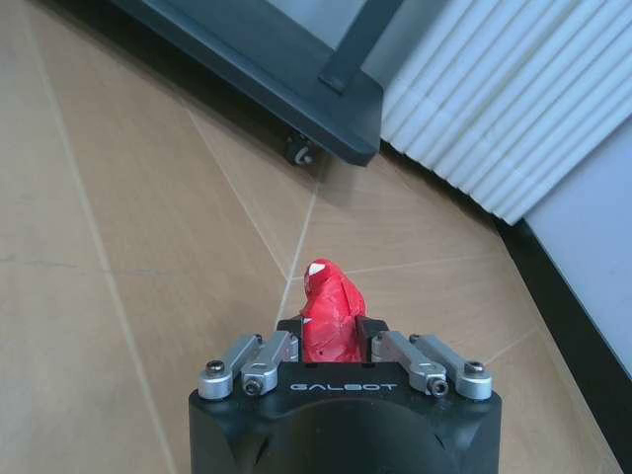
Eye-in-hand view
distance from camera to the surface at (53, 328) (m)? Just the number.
0.201
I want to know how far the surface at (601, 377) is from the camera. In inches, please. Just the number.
19.7
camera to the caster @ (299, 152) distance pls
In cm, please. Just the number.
47.7
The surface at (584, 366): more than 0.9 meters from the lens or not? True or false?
False.
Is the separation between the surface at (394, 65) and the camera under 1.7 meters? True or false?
True.
